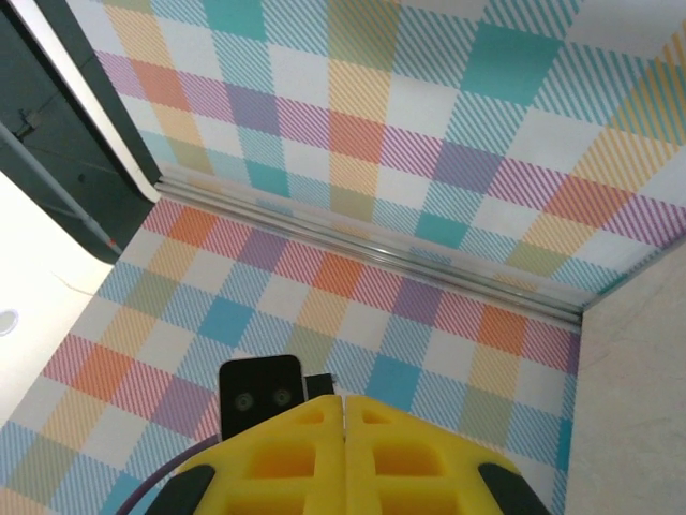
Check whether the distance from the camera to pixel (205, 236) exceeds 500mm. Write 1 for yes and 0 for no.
1

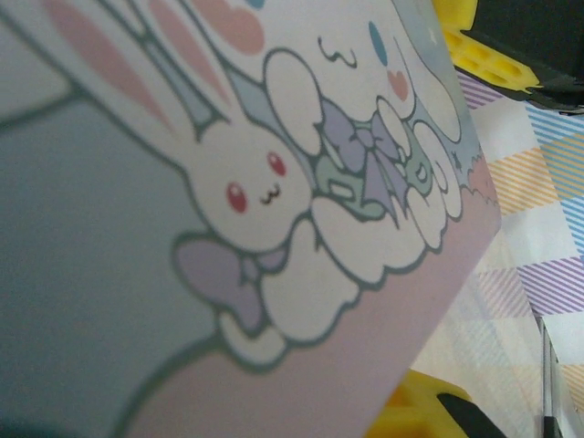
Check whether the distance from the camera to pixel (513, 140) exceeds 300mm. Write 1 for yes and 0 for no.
1

